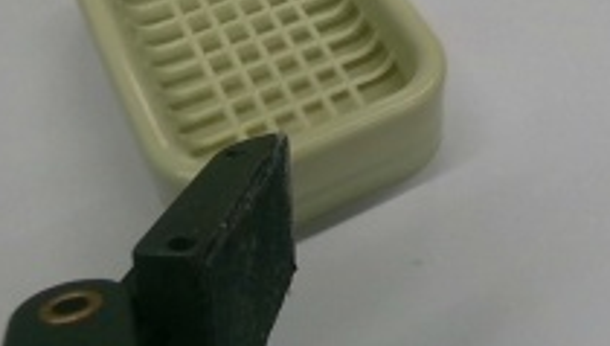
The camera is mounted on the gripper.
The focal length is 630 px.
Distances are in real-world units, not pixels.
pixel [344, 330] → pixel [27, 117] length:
12.0 cm
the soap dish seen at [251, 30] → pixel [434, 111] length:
6.6 cm
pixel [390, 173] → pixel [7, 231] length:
10.7 cm
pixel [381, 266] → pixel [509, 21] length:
10.7 cm
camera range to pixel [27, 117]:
21.2 cm
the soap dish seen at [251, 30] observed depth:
20.3 cm
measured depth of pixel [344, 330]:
16.7 cm
